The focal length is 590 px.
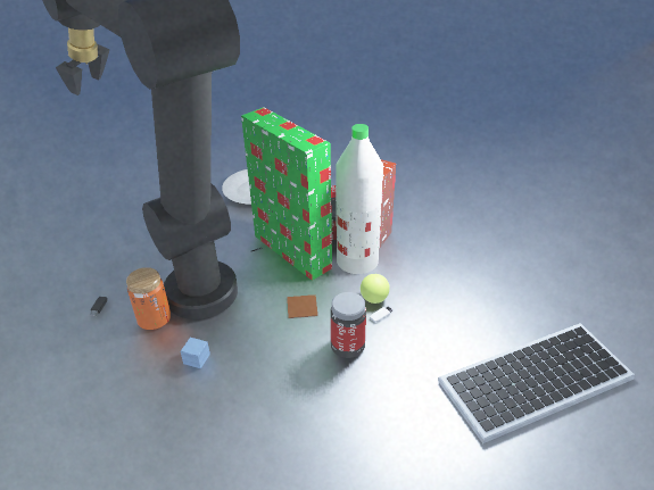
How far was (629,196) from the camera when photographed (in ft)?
4.642

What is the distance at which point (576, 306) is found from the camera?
113.2cm

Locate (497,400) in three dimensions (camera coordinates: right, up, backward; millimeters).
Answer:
(273, -249, -948)

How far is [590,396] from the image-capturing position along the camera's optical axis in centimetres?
96.4

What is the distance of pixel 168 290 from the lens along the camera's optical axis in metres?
1.133

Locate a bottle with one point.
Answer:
(358, 204)

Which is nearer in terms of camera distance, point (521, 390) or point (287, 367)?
point (521, 390)

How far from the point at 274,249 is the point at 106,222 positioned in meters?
0.416

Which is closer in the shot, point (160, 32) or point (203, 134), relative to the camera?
point (160, 32)

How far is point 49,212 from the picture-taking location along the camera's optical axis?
1402 mm

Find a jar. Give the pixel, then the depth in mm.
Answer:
(148, 298), 1047 mm

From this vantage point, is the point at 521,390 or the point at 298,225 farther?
the point at 298,225

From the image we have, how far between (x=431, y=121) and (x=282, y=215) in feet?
2.450

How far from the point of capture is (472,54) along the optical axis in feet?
6.981

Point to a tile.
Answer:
(301, 306)

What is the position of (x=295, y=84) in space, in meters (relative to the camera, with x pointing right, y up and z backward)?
(-0.105, 0.530, -1.945)

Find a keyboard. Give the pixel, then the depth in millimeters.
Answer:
(534, 381), 976 millimeters

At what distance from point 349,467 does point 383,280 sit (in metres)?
0.365

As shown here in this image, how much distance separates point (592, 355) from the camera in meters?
1.017

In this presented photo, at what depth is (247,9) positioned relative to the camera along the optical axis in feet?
8.424

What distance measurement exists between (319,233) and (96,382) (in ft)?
1.561
